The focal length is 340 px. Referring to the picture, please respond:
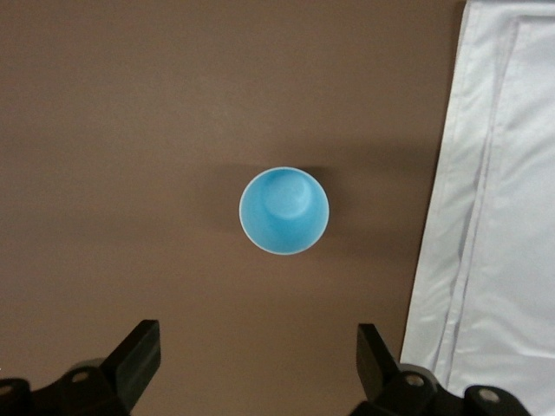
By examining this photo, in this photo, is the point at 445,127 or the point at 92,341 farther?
the point at 92,341

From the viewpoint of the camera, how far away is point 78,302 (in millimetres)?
409

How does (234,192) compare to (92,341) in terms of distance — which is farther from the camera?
(92,341)

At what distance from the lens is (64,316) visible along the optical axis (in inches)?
16.30

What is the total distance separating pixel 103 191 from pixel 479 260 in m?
0.422

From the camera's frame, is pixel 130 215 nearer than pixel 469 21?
No

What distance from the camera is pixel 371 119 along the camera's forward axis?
13.45 inches

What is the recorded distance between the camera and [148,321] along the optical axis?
0.145 metres

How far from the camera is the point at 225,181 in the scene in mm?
365

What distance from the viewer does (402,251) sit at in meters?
0.370

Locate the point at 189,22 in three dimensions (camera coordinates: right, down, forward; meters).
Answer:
(-0.091, -0.189, 0.333)

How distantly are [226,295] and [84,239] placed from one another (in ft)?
0.586

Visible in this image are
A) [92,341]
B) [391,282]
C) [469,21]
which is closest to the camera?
[469,21]

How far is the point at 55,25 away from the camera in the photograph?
1.119ft

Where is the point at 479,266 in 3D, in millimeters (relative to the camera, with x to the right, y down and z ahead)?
(218, 60, 365)

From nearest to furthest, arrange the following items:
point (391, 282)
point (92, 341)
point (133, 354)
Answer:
1. point (133, 354)
2. point (391, 282)
3. point (92, 341)

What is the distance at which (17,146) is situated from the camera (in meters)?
0.371

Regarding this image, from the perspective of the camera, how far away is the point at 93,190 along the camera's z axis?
376 mm

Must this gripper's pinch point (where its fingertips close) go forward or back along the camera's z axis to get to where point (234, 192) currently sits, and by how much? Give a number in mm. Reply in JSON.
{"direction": "forward", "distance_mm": 203}

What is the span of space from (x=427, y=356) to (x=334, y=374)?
0.367 ft

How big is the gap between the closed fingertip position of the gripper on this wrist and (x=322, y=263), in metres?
0.222

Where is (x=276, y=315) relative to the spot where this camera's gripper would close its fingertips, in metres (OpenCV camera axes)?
(0.006, 0.061, 0.232)

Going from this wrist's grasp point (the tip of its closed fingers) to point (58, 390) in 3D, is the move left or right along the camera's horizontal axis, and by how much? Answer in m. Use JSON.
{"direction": "left", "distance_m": 0.056}

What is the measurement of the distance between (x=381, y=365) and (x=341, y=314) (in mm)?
285

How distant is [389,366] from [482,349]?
352 mm

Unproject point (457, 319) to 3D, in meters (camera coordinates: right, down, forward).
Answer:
(0.202, 0.123, 0.380)

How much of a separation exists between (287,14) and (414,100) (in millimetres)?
151
